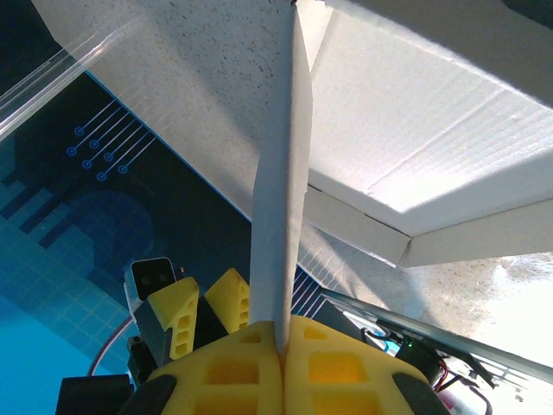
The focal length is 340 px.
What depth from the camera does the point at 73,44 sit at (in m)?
0.54

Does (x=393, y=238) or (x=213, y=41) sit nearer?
(x=213, y=41)

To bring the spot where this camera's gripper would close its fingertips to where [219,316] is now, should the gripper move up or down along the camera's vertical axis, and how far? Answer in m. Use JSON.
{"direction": "down", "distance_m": 0.059}

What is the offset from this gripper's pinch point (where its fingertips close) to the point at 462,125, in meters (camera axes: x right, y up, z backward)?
(0.086, 0.075, -0.066)

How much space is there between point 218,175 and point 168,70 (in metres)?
0.24

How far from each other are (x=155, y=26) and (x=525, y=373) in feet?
1.61

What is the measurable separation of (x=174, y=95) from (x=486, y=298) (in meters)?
0.39

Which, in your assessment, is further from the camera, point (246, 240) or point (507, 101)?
point (246, 240)

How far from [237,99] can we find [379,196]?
0.15 m

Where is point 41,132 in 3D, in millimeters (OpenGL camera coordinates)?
(-461, 153, -654)

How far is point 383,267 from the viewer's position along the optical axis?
1.263ft

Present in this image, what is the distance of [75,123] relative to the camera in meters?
0.67

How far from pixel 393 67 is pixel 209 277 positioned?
2.141ft

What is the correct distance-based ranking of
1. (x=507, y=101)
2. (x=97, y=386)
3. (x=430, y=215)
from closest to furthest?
1. (x=507, y=101)
2. (x=430, y=215)
3. (x=97, y=386)

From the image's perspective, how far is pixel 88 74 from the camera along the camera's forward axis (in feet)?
2.25

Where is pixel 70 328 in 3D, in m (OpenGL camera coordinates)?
(-0.403, -0.227, -0.650)

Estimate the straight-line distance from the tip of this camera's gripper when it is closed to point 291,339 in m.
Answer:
0.02

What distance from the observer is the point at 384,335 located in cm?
62.5

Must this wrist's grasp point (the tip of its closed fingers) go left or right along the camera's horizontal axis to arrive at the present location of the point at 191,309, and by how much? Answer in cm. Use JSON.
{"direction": "left", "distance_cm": 6.6}

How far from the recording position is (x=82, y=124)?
0.68 m

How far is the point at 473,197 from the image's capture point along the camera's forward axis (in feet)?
0.63

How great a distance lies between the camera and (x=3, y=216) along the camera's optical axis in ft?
2.05

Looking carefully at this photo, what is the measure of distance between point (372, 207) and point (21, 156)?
679mm

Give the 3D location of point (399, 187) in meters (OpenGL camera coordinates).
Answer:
(0.085, 0.017, -0.237)

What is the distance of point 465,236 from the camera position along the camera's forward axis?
21.9 centimetres

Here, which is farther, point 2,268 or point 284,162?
point 2,268

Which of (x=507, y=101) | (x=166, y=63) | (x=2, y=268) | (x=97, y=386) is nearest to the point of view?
(x=507, y=101)
